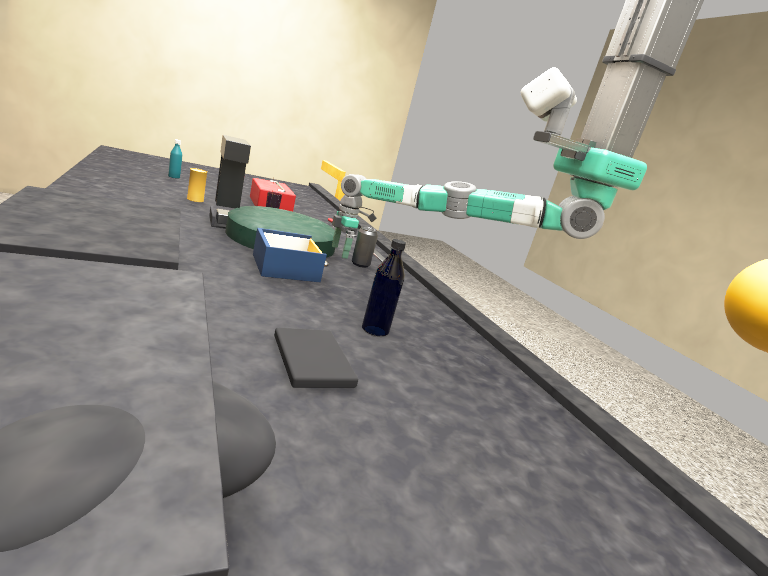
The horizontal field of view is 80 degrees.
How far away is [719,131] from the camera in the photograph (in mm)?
4410

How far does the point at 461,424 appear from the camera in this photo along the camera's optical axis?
93.4 cm

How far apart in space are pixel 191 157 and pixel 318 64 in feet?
5.005

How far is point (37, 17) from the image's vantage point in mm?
3594

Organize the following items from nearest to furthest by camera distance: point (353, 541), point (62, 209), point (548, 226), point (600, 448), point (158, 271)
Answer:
point (353, 541)
point (158, 271)
point (600, 448)
point (62, 209)
point (548, 226)

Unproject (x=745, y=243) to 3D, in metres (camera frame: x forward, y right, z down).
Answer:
(4.122, 3.257, -0.401)

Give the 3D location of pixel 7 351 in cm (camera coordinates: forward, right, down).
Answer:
(51.0, -42.0, 7.1)

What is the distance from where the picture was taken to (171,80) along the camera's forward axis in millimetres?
4078

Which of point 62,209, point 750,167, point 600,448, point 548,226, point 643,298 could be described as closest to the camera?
point 600,448

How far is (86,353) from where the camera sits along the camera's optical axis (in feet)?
1.781

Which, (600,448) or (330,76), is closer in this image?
(600,448)

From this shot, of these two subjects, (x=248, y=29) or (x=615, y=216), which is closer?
(x=248, y=29)

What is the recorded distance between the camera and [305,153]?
475.3cm

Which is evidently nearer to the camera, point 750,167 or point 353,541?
point 353,541

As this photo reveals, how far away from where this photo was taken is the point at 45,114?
3.845m

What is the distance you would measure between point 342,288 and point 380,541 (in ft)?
3.175

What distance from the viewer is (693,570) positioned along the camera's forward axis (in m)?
0.714

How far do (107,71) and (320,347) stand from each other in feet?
13.478

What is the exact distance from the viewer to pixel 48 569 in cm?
31.0

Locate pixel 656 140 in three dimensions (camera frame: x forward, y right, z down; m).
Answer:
(4.983, 2.968, -1.607)

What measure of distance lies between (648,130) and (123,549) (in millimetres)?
6005

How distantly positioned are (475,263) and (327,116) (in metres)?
2.652

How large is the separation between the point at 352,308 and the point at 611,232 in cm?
492.6
